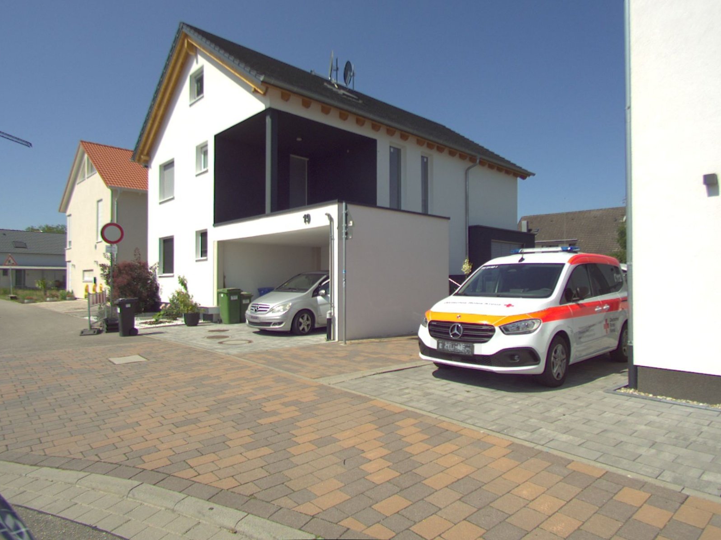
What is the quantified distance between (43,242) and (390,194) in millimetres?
62930

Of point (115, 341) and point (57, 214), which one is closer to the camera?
point (115, 341)

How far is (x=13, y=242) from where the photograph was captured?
5685 cm

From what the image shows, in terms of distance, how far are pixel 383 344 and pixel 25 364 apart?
6585 millimetres

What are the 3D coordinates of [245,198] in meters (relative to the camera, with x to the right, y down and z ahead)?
(-3.89, -2.33, 14.98)

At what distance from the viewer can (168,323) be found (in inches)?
571

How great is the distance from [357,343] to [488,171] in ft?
42.2

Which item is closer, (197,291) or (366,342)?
(366,342)

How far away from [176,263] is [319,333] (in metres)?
7.65

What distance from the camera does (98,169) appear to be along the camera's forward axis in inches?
911

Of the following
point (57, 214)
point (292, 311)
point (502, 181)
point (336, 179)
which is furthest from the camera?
point (57, 214)

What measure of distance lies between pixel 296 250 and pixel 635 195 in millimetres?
12337

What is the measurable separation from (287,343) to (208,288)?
18.6ft

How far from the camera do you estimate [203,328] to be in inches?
511

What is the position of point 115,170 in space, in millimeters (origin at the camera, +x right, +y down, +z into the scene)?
(-13318, -5227, 23785)

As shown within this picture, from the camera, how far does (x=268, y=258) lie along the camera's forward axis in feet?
51.2

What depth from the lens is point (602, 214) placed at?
53.2m

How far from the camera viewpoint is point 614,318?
706 cm

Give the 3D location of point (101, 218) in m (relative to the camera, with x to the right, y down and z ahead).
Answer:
(-13.71, -2.63, 23.17)

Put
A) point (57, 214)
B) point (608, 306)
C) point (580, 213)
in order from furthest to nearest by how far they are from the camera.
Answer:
point (580, 213) > point (57, 214) > point (608, 306)

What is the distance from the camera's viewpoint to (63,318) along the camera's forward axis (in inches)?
662

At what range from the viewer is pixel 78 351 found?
8839 millimetres

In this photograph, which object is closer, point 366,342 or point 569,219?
point 366,342
